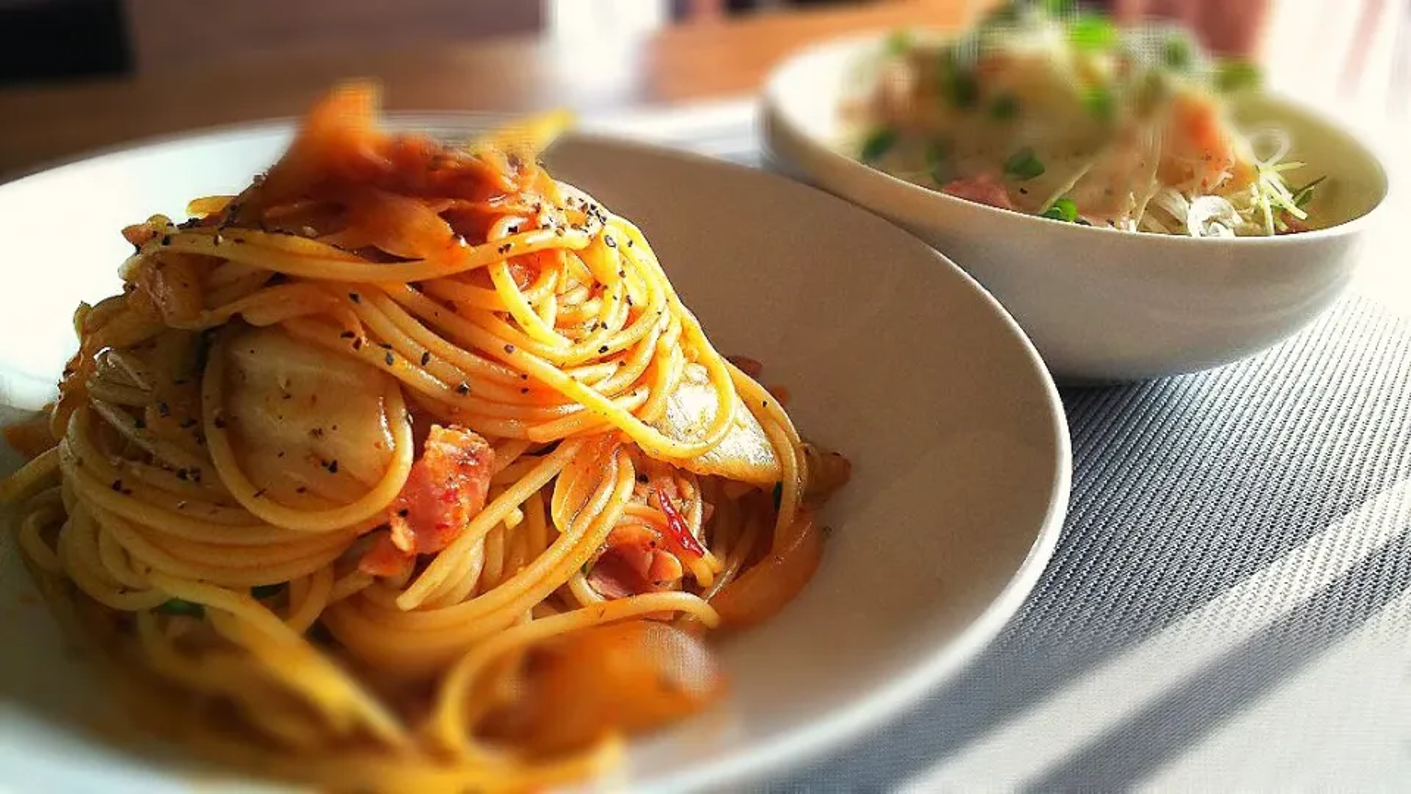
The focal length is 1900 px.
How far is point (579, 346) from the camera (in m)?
0.353
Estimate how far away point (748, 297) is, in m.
0.411
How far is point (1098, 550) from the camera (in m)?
0.374
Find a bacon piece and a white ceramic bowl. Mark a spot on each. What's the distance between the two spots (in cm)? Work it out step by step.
Bacon piece: pixel (435, 499), depth ≈ 33.1 cm
White ceramic bowl: pixel (1097, 266), depth ≈ 38.5 cm
Gap in the image plane ≈ 13.4 cm
Depth gap = 38.5 − 33.1 = 5.4 cm
Straight-line distance = √(gap in the image plane² + depth gap²) = √(13.4² + 5.4²) = 14.4 cm
